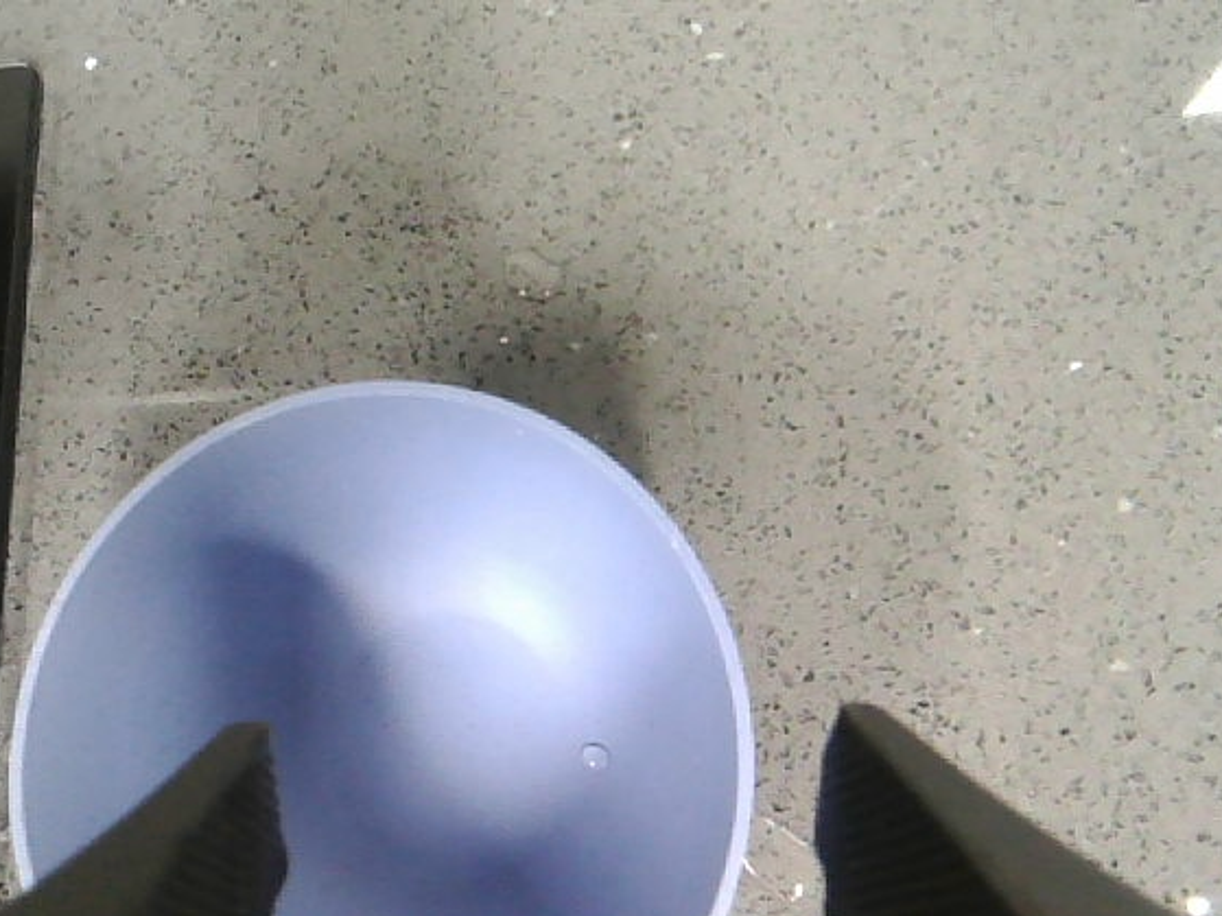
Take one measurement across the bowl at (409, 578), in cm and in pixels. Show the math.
Real size ≈ 14.7 cm
Opposite edges: (16, 715), (748, 715)
Size in the image = 748 - 16 = 732 px
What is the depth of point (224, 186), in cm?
32.2
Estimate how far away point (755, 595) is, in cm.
27.6
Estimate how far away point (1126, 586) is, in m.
0.27
